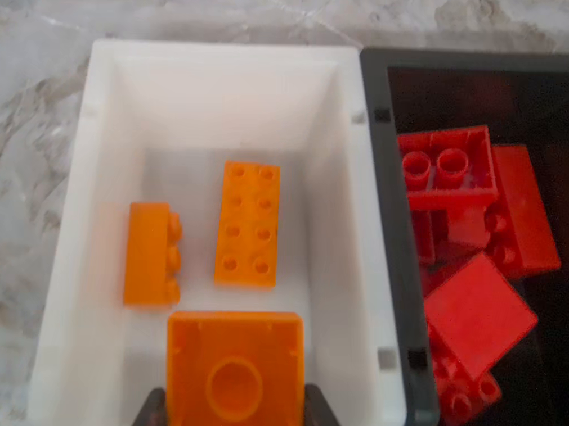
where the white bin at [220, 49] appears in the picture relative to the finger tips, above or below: above
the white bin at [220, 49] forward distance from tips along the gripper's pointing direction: 11.9 cm
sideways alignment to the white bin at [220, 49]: left: 0.3 cm
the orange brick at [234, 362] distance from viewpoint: 8.9 cm
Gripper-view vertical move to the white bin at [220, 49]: up
